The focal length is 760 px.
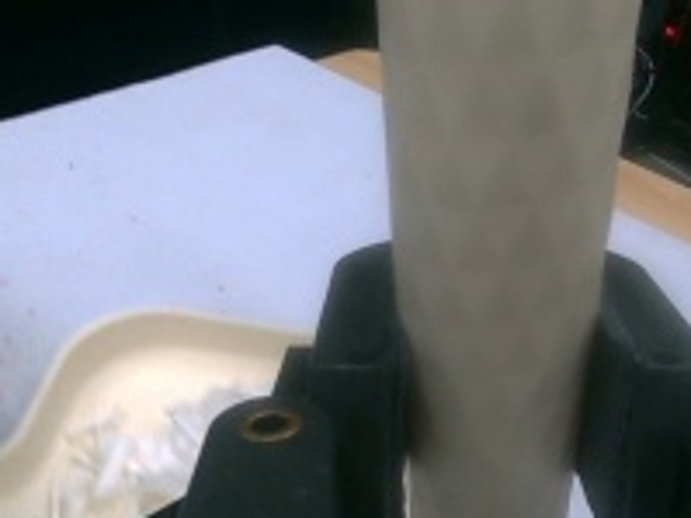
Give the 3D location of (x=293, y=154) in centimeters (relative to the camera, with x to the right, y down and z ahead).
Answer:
(-2.8, -5.8, 42.9)

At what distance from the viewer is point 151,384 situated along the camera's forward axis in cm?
27.1

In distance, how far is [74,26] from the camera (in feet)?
4.024

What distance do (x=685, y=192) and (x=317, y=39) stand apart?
3.942 feet

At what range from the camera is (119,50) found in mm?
1301

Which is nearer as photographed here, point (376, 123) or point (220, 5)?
point (376, 123)

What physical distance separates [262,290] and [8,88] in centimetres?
102.3

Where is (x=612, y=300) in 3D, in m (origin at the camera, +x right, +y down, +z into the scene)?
(0.031, 0.005, 0.086)

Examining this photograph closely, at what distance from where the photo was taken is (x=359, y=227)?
37.7 cm

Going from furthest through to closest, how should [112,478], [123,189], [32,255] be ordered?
[123,189] → [32,255] → [112,478]

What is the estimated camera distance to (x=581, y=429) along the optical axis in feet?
0.292

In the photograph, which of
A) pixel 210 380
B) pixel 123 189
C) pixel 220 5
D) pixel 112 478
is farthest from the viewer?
pixel 220 5

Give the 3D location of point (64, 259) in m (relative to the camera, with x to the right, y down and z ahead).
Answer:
(-0.120, 0.000, 0.340)

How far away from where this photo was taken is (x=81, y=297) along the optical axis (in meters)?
0.320

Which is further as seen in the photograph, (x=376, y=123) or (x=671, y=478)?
(x=376, y=123)

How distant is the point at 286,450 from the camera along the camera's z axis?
68mm

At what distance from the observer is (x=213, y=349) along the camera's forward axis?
0.921ft

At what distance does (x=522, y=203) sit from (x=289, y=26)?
150.5cm

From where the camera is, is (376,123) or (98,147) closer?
(98,147)

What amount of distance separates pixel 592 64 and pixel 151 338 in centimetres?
23.4

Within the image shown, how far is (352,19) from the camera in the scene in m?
1.588

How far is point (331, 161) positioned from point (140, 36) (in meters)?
0.997
